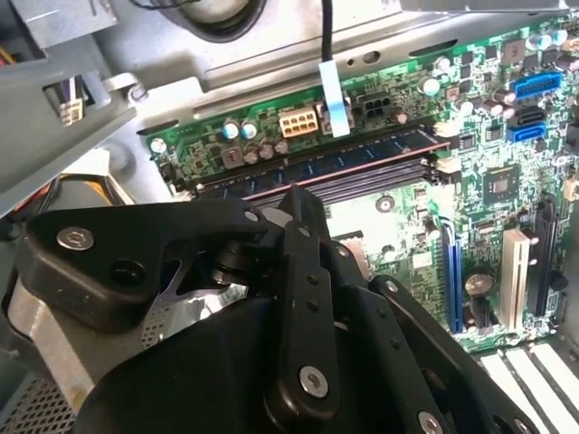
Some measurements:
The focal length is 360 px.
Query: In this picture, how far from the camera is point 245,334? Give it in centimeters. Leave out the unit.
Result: 7.5
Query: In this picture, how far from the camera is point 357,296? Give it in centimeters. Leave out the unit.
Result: 9.4
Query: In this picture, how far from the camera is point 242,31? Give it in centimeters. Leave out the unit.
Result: 17.8
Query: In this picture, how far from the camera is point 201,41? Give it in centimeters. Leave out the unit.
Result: 18.7
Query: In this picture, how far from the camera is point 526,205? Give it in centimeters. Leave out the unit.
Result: 22.7
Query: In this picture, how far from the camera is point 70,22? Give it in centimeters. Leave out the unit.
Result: 13.1
